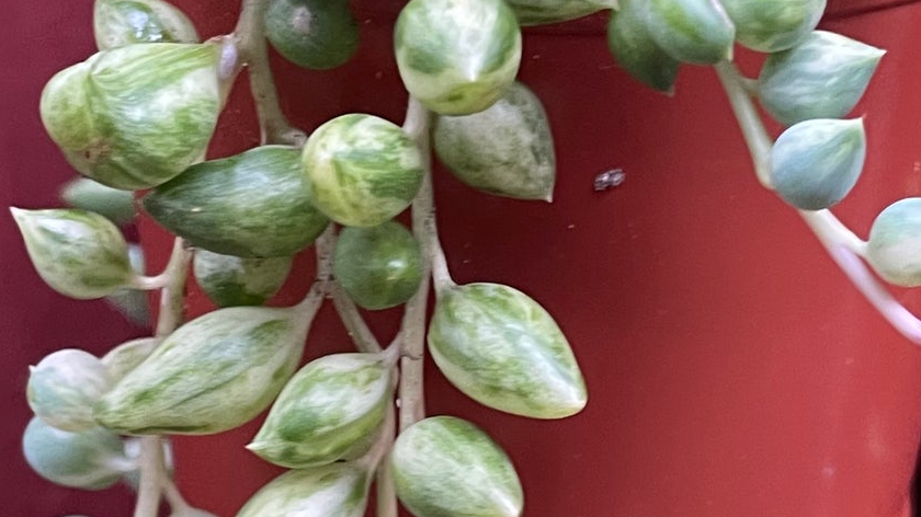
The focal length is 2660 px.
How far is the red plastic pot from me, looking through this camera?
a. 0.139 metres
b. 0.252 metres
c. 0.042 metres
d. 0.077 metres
b
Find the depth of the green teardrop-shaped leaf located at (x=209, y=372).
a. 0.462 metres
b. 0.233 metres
b
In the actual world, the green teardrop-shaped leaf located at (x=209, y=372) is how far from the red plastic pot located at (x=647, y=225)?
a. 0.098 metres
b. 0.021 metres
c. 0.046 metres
c
